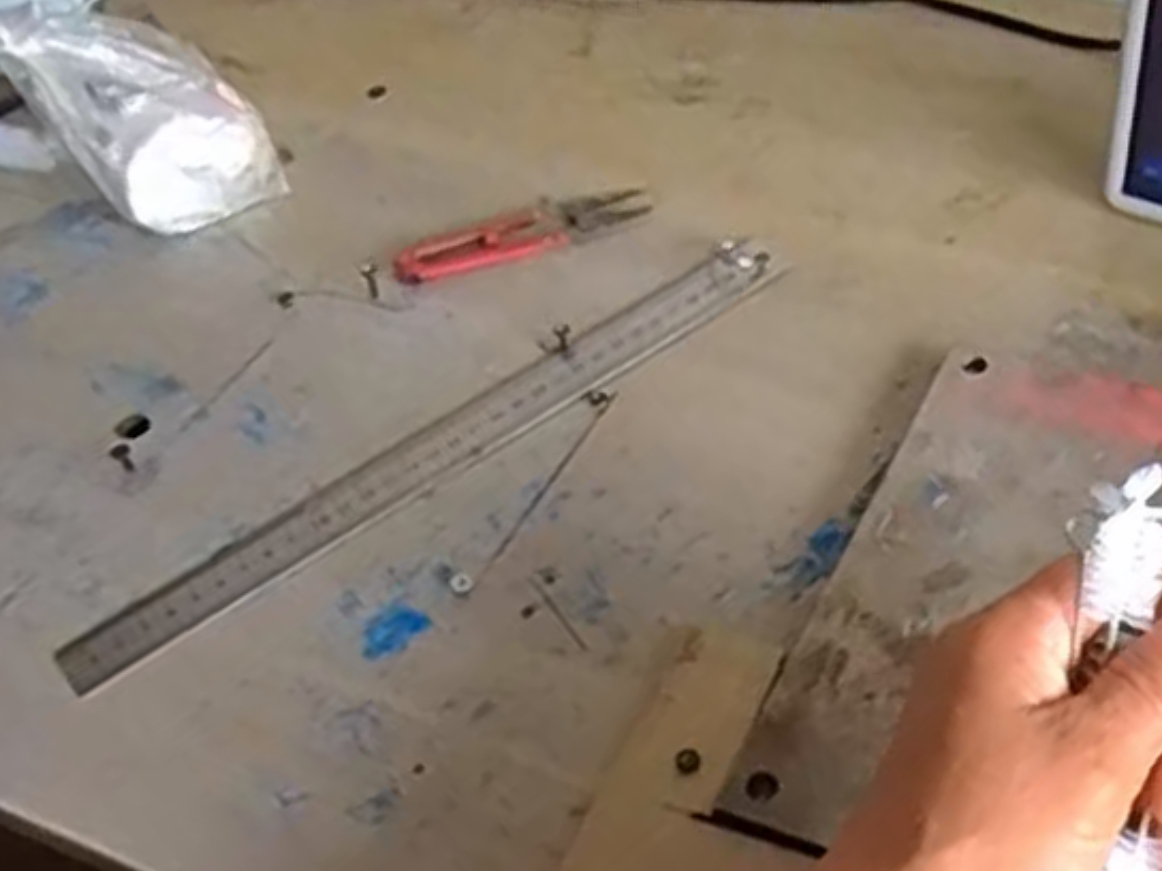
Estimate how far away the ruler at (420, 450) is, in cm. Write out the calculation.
Endpoints: (64, 681), (767, 255)
Actual size: about 33.0 cm
Size in the image = sqrt((767 - 64)^2 + (681 - 255)^2) = 822 px
Focal length: about 1430 px
Distance = focal length * actual size / size in the image = 1430 * 33.0 / 822 = 57.4 cm
